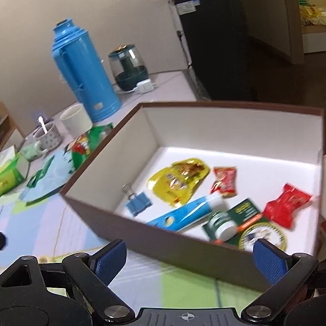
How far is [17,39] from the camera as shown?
43.30 inches

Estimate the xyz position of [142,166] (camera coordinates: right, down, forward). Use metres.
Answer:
(-0.043, 0.007, 0.508)

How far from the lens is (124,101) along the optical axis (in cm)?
82.9

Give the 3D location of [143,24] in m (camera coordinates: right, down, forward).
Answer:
(-0.123, -0.749, 1.160)

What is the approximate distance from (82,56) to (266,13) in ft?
9.187

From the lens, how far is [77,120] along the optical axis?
697 mm

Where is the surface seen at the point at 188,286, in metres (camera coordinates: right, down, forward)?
(0.032, 0.167, 0.296)

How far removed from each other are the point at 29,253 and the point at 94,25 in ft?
3.847

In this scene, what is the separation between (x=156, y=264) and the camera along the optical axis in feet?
1.107

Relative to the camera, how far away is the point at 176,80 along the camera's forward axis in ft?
2.706

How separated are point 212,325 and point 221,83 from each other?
3.815 ft

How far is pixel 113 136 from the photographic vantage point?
0.433m

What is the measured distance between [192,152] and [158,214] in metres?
0.156

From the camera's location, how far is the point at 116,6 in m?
1.076

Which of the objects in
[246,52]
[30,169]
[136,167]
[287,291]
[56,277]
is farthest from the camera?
[246,52]

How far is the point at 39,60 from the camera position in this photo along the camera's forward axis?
121.1 cm

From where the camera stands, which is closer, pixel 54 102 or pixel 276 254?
pixel 276 254

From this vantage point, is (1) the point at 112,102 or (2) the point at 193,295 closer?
(2) the point at 193,295

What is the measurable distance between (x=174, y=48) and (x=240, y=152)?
40.64 inches

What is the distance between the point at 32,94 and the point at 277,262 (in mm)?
1607

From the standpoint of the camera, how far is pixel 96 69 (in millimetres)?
704

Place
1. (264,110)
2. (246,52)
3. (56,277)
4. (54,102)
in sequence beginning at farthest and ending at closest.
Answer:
(54,102)
(246,52)
(264,110)
(56,277)

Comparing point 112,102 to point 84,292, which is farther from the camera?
point 112,102
